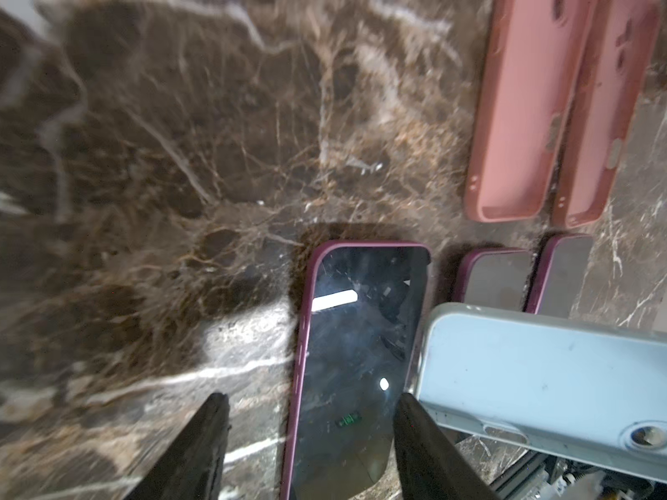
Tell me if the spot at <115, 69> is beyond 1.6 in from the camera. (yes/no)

Yes

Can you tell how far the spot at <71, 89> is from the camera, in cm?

6.9 cm

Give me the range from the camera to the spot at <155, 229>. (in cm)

8.7 cm

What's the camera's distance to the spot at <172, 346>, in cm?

9.8 cm

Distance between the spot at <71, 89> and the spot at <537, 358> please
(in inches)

8.5 in

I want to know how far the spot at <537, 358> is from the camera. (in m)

0.154 m

